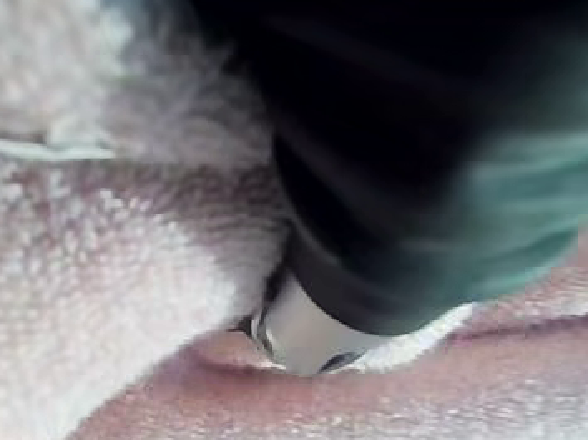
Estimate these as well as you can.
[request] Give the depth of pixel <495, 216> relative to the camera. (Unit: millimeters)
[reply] 73 mm
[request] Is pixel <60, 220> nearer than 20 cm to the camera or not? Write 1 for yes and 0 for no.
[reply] 1
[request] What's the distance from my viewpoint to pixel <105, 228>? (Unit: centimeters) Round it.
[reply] 8 cm
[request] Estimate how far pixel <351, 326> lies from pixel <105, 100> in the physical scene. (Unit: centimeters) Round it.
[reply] 5 cm
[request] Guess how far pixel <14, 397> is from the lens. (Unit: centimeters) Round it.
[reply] 8 cm
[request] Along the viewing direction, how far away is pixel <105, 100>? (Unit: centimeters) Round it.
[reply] 7 cm
